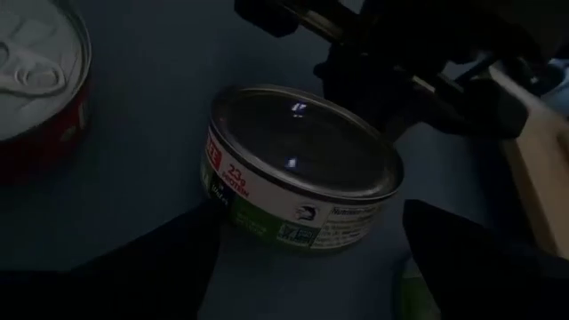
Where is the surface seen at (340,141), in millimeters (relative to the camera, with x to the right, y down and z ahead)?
(23, -9, 125)

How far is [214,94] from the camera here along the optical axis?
0.17m

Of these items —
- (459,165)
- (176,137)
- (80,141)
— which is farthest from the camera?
(459,165)

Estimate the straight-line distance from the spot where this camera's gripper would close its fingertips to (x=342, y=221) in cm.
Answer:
1.2

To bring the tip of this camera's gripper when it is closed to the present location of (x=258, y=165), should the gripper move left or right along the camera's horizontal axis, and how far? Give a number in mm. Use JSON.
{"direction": "left", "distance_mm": 20}

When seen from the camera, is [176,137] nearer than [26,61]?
No

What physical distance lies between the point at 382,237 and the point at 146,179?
0.14m

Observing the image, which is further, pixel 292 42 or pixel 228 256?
pixel 292 42

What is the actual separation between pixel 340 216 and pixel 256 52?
0.482ft

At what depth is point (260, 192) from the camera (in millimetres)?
96

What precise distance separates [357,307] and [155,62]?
174 mm

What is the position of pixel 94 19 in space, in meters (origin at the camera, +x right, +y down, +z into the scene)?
(-0.102, -0.075, 0.152)

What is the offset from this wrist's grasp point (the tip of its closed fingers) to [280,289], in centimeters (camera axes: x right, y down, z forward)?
(-1.4, 4.3, 3.0)

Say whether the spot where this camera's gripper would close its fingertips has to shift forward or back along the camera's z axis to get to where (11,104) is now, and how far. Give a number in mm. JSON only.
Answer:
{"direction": "back", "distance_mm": 19}

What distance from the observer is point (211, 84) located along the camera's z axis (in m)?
0.17

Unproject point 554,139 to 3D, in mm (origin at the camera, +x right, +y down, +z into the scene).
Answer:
(281, -24, 302)

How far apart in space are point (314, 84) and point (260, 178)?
0.477 ft

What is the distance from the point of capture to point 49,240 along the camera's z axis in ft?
0.34

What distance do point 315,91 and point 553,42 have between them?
133mm

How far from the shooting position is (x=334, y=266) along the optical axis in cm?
16.0

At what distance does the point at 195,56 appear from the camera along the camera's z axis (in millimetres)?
175

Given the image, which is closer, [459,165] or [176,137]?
[176,137]

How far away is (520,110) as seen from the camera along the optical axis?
185 mm

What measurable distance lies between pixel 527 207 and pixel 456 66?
7.29 inches

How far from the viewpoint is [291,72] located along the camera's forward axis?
214 mm

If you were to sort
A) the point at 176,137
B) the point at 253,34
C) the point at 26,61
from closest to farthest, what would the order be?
the point at 26,61 < the point at 176,137 < the point at 253,34

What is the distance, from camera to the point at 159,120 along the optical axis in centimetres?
14.6
